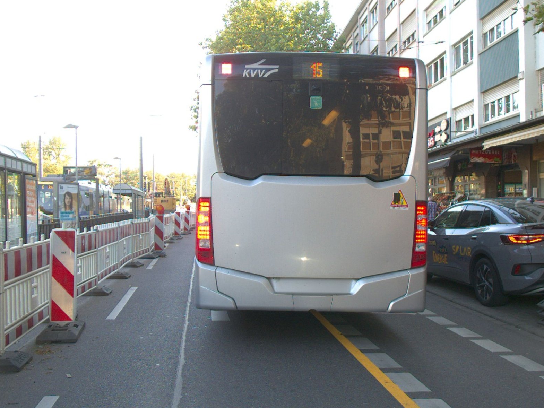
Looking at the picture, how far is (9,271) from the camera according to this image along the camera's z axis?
5.36m

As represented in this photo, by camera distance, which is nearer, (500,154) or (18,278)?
(18,278)

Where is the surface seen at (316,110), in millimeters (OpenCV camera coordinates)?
(464, -932, 5849)

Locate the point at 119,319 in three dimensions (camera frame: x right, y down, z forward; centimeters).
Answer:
(-200, 145, 730)

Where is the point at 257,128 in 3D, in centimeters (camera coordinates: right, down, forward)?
(-15, -76, 586)

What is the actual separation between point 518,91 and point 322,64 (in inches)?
647

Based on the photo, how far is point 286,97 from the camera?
5.87 m

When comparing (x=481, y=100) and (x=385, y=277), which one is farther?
(x=481, y=100)

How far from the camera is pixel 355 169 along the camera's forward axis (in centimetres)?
589

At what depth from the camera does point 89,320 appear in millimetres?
7050

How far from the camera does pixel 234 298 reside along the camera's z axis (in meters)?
5.83

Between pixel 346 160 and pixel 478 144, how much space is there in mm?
14338

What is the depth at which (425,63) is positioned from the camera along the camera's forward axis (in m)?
5.98

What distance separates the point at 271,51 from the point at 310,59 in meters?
0.42

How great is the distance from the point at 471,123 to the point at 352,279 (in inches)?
816

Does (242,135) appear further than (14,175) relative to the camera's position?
No

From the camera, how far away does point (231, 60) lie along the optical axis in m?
5.84

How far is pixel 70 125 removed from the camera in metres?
23.0

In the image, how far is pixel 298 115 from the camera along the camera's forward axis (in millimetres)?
5832

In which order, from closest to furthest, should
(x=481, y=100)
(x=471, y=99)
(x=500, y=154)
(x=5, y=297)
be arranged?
(x=5, y=297), (x=500, y=154), (x=481, y=100), (x=471, y=99)

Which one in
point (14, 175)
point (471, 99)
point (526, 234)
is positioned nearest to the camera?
point (526, 234)

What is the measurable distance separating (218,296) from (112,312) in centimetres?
262

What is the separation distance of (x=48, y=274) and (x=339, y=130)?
3.83 metres
